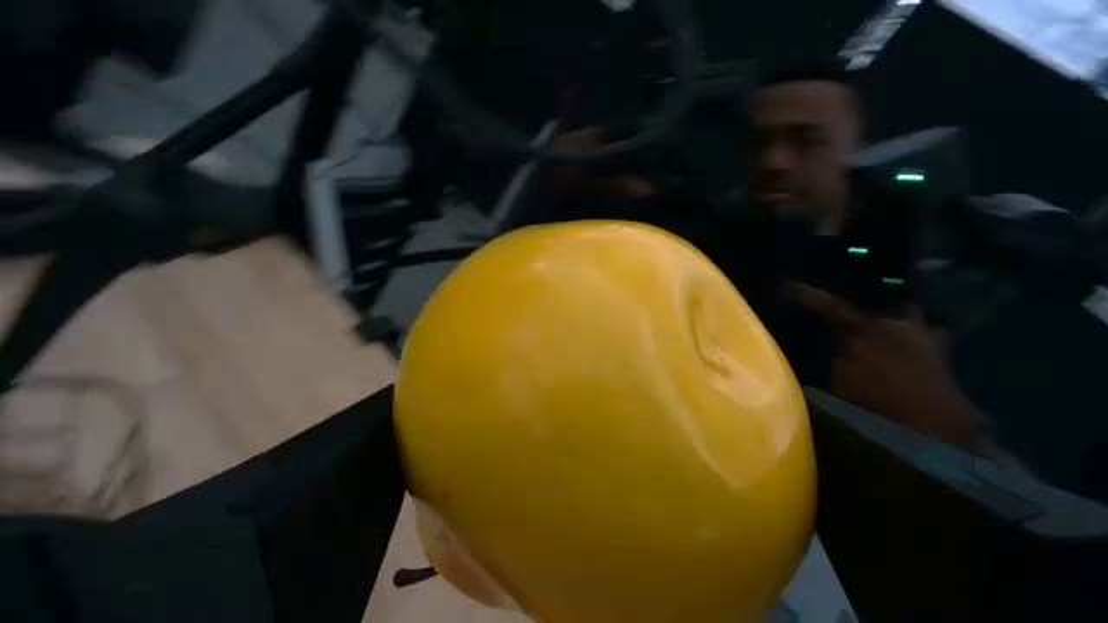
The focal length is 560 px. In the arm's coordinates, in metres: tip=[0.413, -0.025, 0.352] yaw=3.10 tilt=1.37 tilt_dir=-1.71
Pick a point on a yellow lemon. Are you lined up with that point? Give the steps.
Yellow lemon: at (606, 435)
Going straight down, the gripper lands at: (609, 414)
Gap right in the picture ≈ -0.012 m
Gap up in the picture ≈ -0.027 m
Picture right, in the arm's axes = (cos(yaw), sin(yaw)) = (cos(3.10), sin(3.10)) = (-0.999, 0.042)
Picture up, in the arm's axes = (-sin(yaw), cos(yaw)) = (-0.042, -0.999)
Move = gap right * picture right + gap up * picture up = -0.012 * (-0.999, 0.042) + (-0.027) * (-0.042, -0.999) = (0.013, 0.026) m
Goal = tip + move = (0.413, -0.025) + (0.013, 0.026) = (0.426, 0.001) m
Length of the move = sqrt(0.013^2 + 0.026^2) = 0.029 m
Lined up (within 0.02 m)? 0.029 >= 0.02, so no
